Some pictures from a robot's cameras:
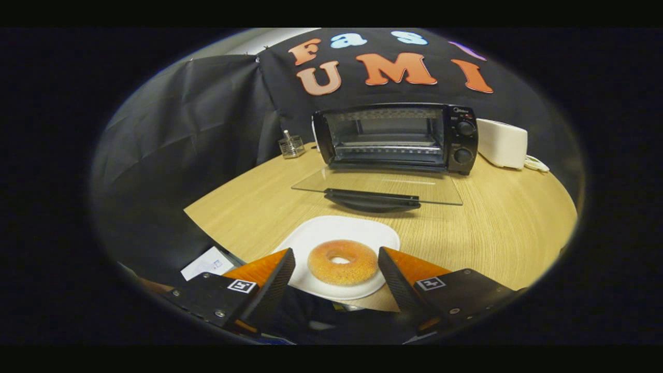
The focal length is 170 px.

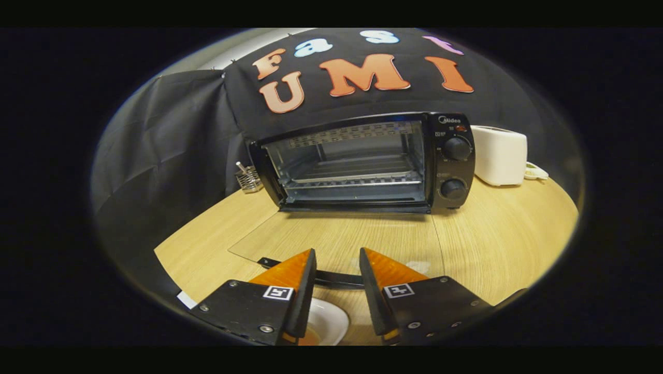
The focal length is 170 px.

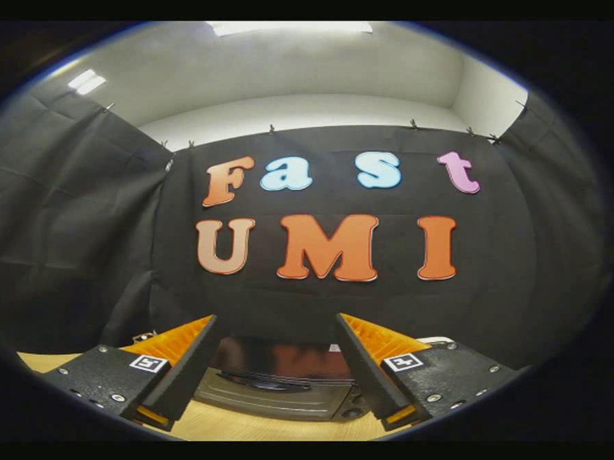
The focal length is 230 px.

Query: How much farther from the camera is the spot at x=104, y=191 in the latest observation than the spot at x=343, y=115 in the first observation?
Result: 31.1 centimeters.
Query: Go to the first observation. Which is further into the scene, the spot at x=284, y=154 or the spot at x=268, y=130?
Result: The spot at x=268, y=130.
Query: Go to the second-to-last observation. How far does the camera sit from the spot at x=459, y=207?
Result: 24.8 centimeters.
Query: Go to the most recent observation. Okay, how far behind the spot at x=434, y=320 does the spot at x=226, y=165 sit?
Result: 34.9 centimeters.
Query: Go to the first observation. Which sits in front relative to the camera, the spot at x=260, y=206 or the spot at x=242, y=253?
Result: The spot at x=242, y=253.
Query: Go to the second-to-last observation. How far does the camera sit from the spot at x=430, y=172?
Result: 21.2 centimeters.
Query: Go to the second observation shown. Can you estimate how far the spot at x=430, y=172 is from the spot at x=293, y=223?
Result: 26.7 centimeters.
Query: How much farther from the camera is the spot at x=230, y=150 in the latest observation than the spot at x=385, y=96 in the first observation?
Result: 36.3 centimeters.
